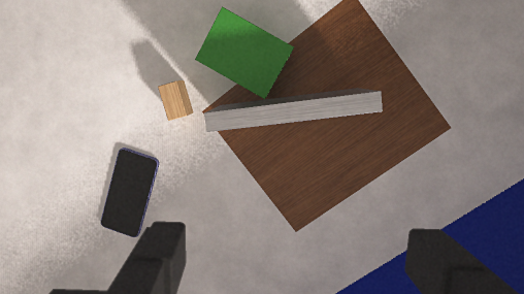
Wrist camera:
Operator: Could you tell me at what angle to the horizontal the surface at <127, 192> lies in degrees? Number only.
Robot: 0
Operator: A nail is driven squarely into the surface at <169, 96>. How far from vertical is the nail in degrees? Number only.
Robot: 0
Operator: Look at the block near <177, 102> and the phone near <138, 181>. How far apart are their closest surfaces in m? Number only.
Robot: 0.076
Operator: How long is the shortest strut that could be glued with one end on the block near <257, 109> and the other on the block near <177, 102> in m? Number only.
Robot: 0.045
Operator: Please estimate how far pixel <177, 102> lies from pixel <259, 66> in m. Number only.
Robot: 0.133
